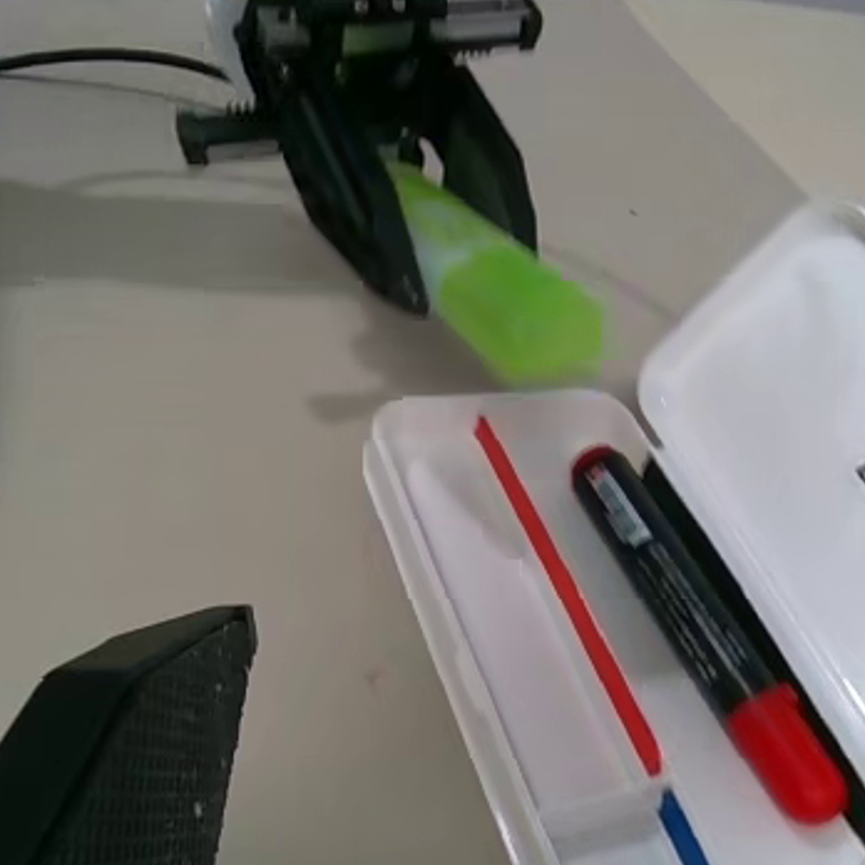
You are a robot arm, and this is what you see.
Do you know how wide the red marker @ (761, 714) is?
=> roughly 1.7cm
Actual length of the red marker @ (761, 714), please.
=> roughly 12.3cm
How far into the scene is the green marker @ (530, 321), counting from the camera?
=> roughly 23.3cm
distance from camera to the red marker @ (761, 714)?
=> roughly 24.5cm
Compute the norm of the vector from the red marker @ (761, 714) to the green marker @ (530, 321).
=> roughly 11.2cm
